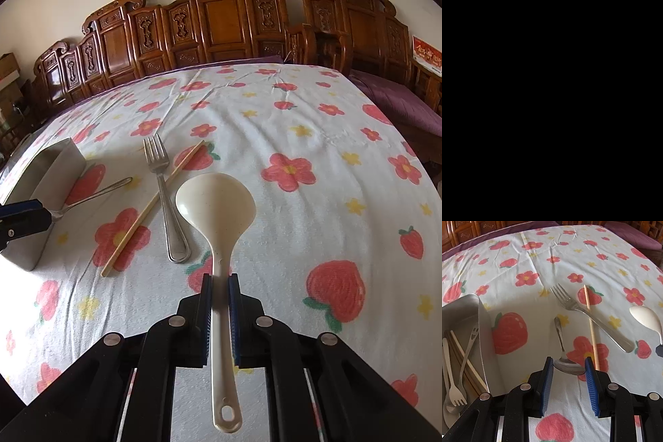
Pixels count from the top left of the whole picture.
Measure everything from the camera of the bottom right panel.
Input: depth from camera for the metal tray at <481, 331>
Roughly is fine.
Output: About 17 cm.
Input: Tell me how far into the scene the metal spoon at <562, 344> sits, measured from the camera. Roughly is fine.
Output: About 21 cm.
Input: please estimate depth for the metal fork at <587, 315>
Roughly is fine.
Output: About 23 cm.
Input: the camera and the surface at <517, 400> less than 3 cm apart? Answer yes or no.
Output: No.
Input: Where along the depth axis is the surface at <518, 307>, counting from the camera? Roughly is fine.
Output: About 25 cm.
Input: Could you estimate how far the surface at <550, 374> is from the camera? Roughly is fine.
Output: About 11 cm.
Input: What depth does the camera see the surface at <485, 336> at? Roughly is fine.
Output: About 18 cm.
